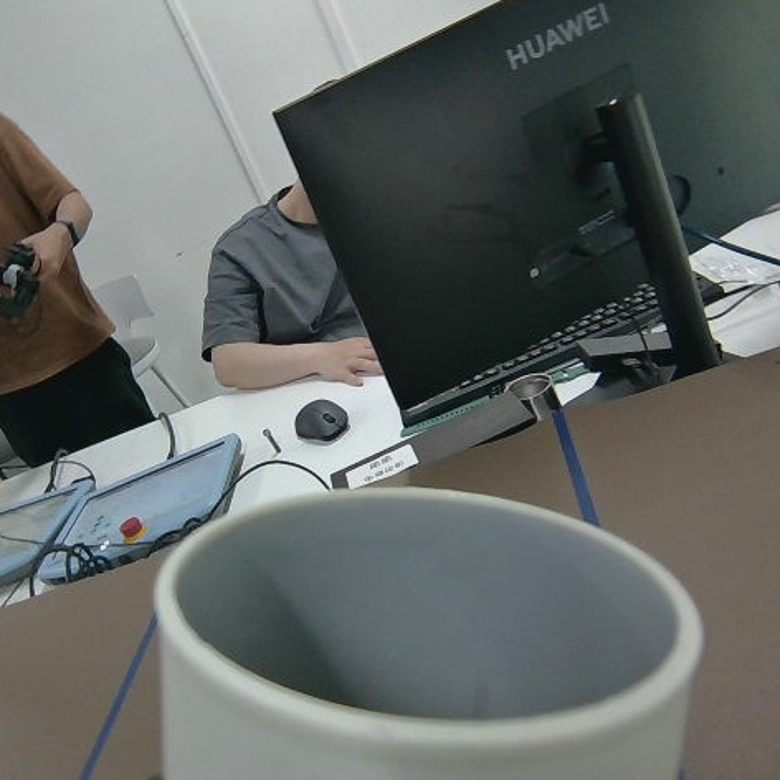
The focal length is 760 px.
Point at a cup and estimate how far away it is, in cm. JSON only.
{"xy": [404, 632], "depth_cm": 16.9}
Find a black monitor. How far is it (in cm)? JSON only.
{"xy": [455, 169], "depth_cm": 70.0}
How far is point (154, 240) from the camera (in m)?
2.67
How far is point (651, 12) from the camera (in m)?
0.71
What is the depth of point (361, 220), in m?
0.69
